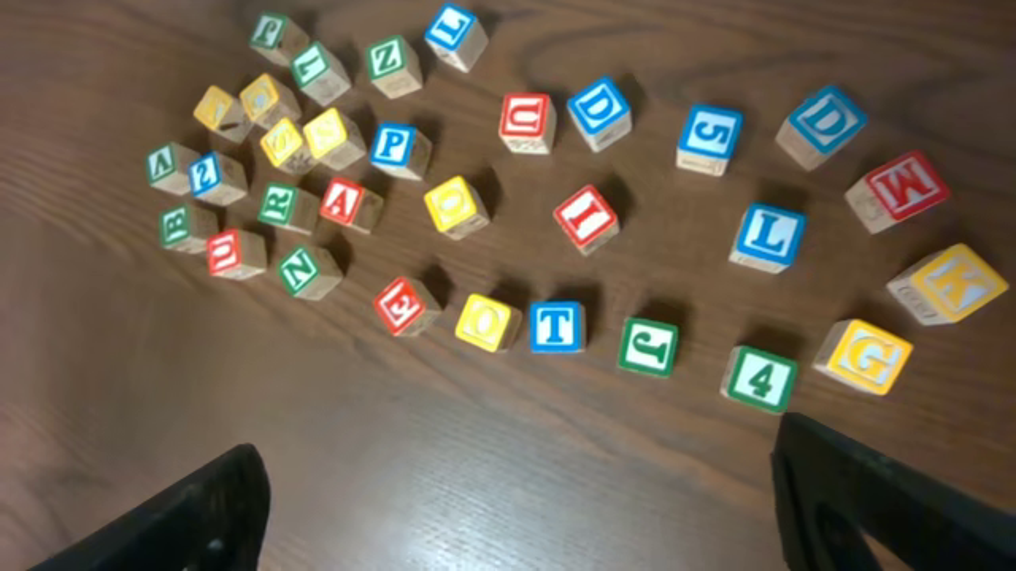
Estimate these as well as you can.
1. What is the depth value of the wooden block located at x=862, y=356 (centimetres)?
About 27 centimetres from the camera.
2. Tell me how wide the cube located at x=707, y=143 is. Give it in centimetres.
I'd put it at 3 centimetres.
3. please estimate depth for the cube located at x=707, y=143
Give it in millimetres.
It's about 303 millimetres away.
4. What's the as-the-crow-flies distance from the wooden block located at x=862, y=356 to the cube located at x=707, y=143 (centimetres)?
I get 14 centimetres.
